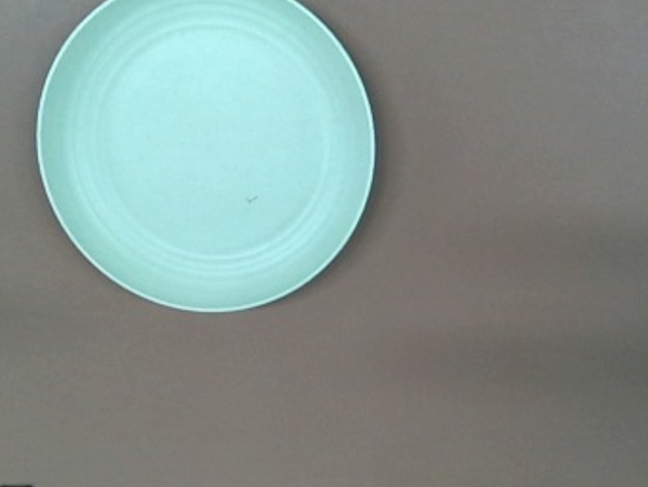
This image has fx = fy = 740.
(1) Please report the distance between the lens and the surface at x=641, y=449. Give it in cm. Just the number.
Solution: 55.6
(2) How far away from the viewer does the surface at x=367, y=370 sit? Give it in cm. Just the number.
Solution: 54.8
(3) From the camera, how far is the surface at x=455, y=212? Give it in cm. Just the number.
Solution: 51.8
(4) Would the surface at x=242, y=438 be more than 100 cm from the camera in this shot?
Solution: No.
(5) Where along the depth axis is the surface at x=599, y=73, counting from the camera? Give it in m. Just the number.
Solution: 0.494
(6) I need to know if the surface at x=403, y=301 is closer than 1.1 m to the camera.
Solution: Yes.
